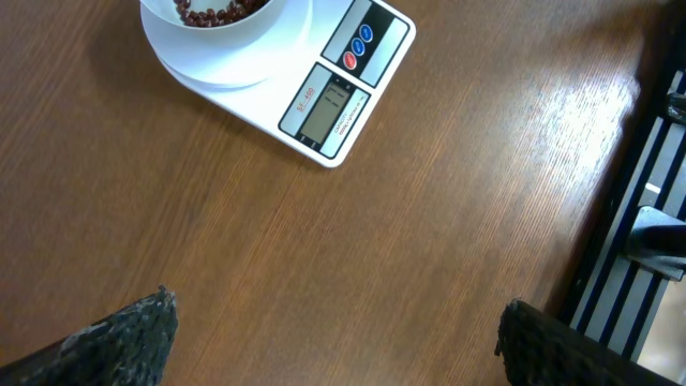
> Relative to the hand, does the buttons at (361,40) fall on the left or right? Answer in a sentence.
Aligning the TCP with the buttons at (361,40) requires a shift to the right.
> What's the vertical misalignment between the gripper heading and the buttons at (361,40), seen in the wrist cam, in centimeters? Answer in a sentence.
The vertical component of the buttons at (361,40)'s offset from the gripper axis, in the wrist image, is 5.9 centimeters up.
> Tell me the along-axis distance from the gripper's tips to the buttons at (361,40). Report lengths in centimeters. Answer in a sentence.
Counting only the direction the gripper points, the buttons at (361,40) are ahead of the jaw tips by 26.2 centimeters.
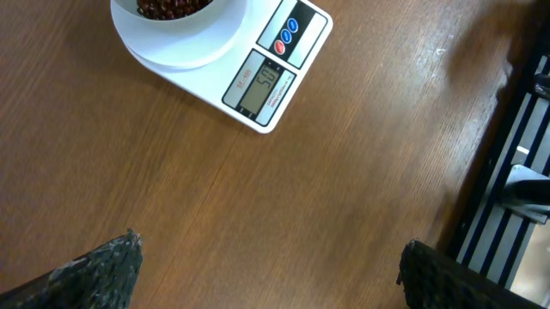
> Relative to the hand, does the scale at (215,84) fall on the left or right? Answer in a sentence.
Aligning the TCP with the scale at (215,84) requires a shift to the left.
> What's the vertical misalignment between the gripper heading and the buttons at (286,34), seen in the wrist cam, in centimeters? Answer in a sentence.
The vertical component of the buttons at (286,34)'s offset from the gripper axis, in the wrist image, is 5.6 centimeters up.
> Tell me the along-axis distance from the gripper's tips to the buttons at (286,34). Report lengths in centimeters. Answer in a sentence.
Counting only the direction the gripper points, the buttons at (286,34) are ahead of the jaw tips by 25.9 centimeters.
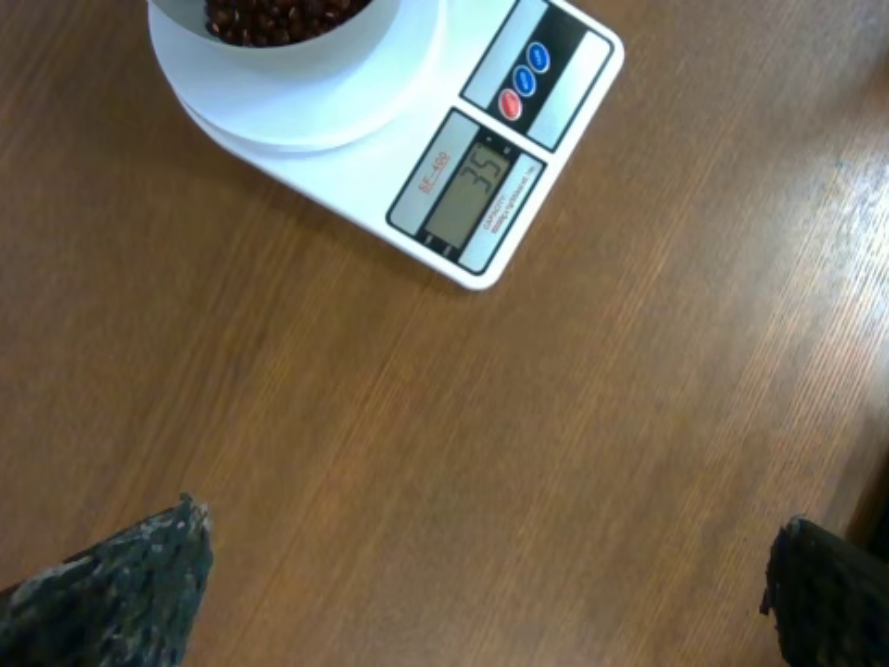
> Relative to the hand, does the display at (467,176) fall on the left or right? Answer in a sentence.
Aligning the TCP with the display at (467,176) requires a shift to the left.
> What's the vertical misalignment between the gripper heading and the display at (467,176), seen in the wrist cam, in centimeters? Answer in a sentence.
The vertical component of the display at (467,176)'s offset from the gripper axis, in the wrist image, is 1.1 centimeters up.
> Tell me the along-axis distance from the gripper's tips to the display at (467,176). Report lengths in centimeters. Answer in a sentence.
Counting only the direction the gripper points, the display at (467,176) is ahead of the jaw tips by 23.2 centimeters.
